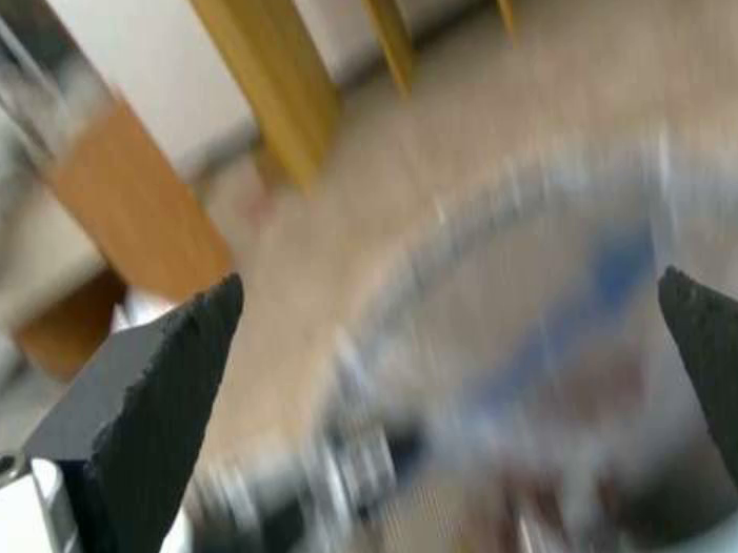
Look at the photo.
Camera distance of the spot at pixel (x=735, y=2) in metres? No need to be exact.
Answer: 0.9 m
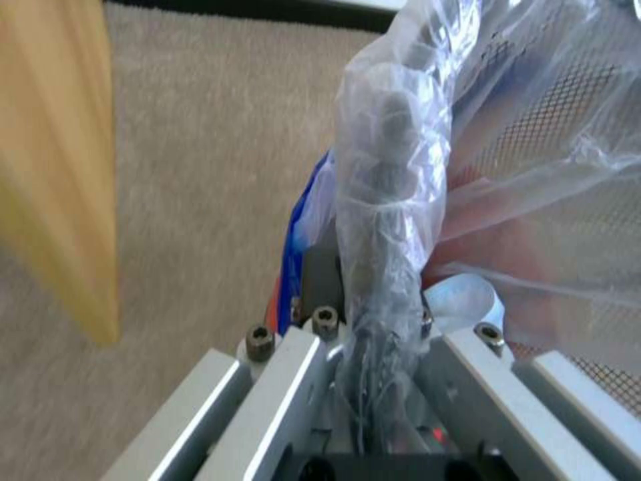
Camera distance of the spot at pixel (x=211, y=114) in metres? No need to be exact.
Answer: 0.6 m
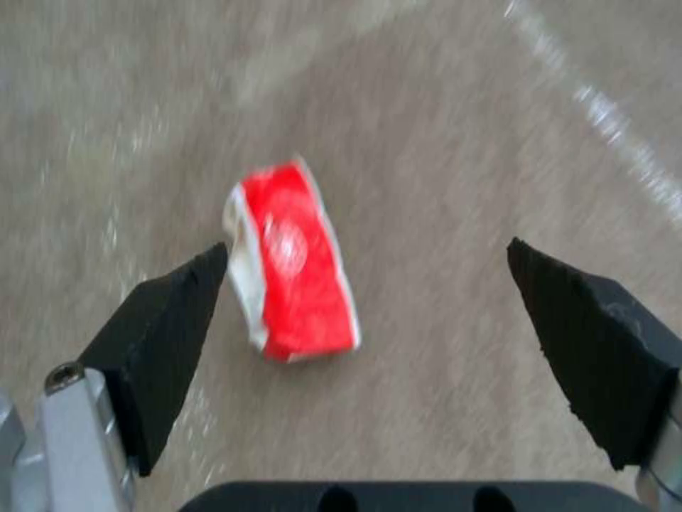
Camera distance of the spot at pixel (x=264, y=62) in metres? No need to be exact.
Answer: 0.4 m
